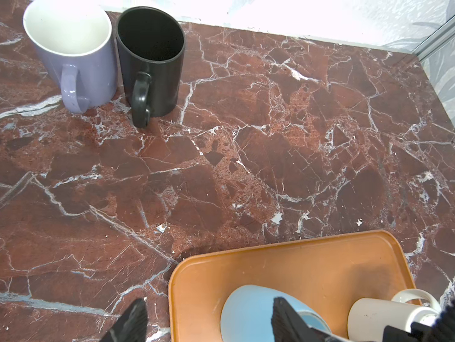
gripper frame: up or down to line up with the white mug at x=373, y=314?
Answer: down
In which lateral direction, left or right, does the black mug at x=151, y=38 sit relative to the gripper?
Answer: left
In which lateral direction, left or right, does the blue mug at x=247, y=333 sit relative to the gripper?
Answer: right
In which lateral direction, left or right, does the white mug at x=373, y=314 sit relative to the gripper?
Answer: right
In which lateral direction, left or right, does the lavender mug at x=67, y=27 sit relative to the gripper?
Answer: left
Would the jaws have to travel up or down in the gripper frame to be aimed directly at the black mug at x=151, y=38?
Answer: up
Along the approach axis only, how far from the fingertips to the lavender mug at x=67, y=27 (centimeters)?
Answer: 26.4
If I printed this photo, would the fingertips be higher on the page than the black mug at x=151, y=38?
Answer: no
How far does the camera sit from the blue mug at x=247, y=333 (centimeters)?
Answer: 19.3
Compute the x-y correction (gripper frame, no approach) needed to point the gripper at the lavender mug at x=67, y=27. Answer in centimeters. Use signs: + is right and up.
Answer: [-17.6, 13.8]
